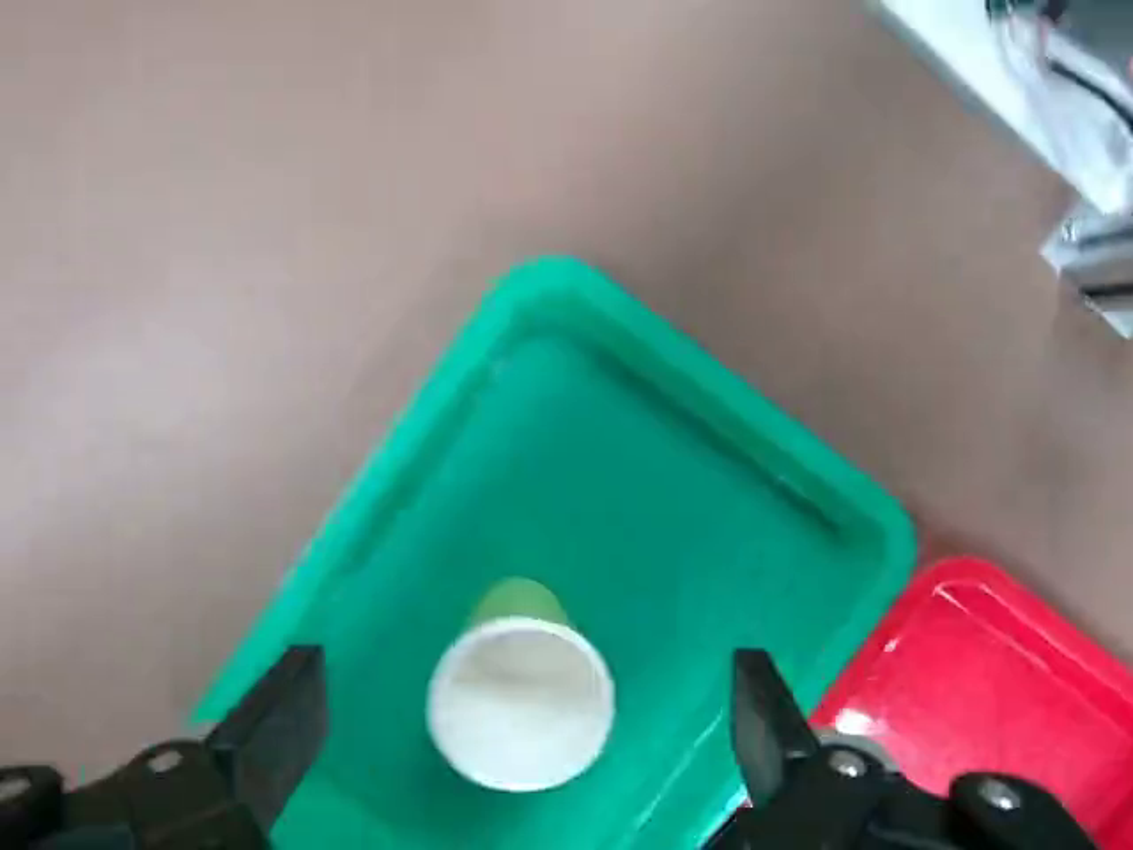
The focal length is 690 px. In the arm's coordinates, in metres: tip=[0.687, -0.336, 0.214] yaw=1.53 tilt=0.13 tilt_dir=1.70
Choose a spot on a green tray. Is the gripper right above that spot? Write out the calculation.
Green tray: pixel (576, 450)
Going straight down, the gripper lands at: (509, 489)
Error right in the image ≈ 0.035 m
Error up in the image ≈ 0.020 m
Image right, in the arm's axes = (cos(yaw), sin(yaw)) = (cos(1.53), sin(1.53)) = (0.041, 0.999)
Image up, in the arm's axes = (-sin(yaw), cos(yaw)) = (-0.999, 0.041)
Move = error right * image right + error up * image up = 0.035 * (0.041, 0.999) + 0.020 * (-0.999, 0.041) = (-0.019, 0.036) m
New position = tip + move = (0.687, -0.336) + (-0.019, 0.036) = (0.668, -0.300) m
Length of the move = sqrt((-0.019)^2 + 0.036^2) = 0.041 m
Lined up (within 0.02 m)? 0.041 >= 0.02, so no
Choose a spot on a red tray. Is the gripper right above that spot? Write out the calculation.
Red tray: pixel (974, 677)
Going straight down, the gripper lands at: (509, 489)
Error right in the image ≈ 0.268 m
Error up in the image ≈ -0.116 m
Image right, in the arm's axes = (cos(yaw), sin(yaw)) = (cos(1.53), sin(1.53)) = (0.041, 0.999)
Image up, in the arm's axes = (-sin(yaw), cos(yaw)) = (-0.999, 0.041)
Move = error right * image right + error up * image up = 0.268 * (0.041, 0.999) + (-0.116) * (-0.999, 0.041) = (0.127, 0.263) m
New position = tip + move = (0.687, -0.336) + (0.127, 0.263) = (0.814, -0.073) m
Length of the move = sqrt(0.127^2 + 0.263^2) = 0.292 m
Lined up (within 0.02 m)? 0.292 >= 0.02, so no
